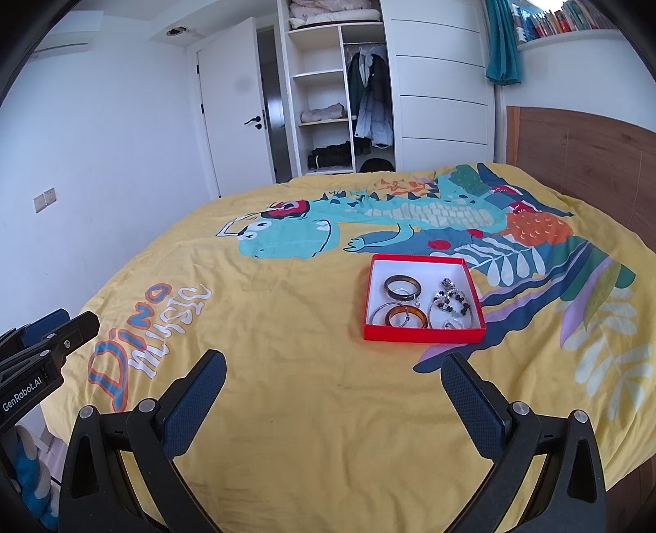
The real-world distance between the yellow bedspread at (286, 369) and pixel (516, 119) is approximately 1.66 metres.
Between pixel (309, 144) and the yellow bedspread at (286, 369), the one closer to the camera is the yellow bedspread at (286, 369).
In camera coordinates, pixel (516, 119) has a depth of 0.95 metres.
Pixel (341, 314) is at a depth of 0.46 metres.
